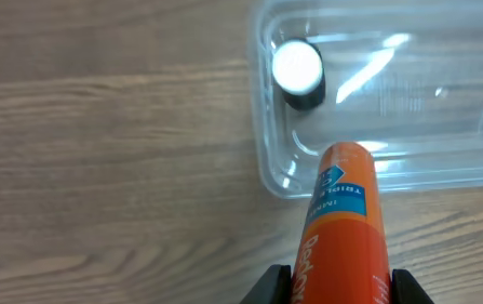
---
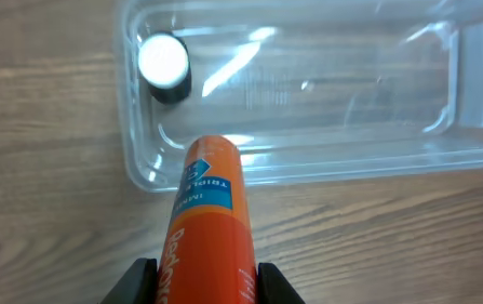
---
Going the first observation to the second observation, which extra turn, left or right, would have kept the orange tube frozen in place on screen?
Left.
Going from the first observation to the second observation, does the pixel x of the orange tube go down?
Yes.
